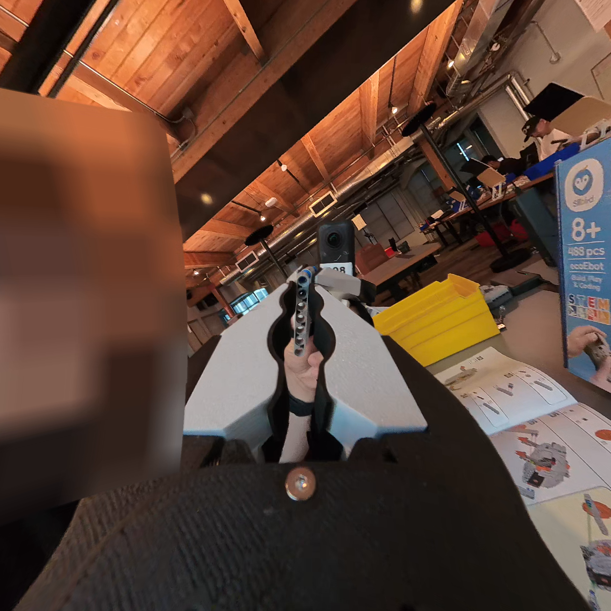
Query: How far away does pixel (208, 146) sit from the point where this was shot?
Result: 9.6 feet.
Query: Of the two, pixel (200, 136) and pixel (544, 39), which is closest to the camera?
Result: Pixel (200, 136).
Query: is pixel (409, 3) closer than 3 feet to the camera
Result: No.
Query: ok so pixel (350, 28) and pixel (42, 0), which one is further away from the camera in this shot
Result: Pixel (350, 28).
Query: How far into the scene is pixel (146, 45), counting from the camera?
Result: 7.1 feet.
